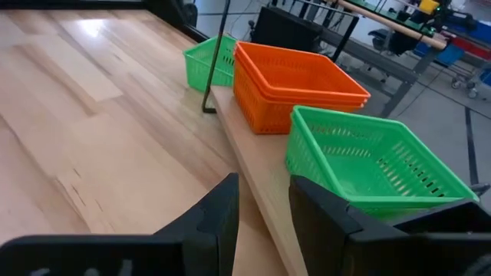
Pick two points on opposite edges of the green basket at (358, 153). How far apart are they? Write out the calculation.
True size ≈ 16.6 cm
Edge pixels: (287, 153), (461, 181)
Size in pixels = √((461 - 287)² + (181 - 153)²) = 176 px
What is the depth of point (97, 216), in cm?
22.4
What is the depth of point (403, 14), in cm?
238.5
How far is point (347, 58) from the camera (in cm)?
289.3
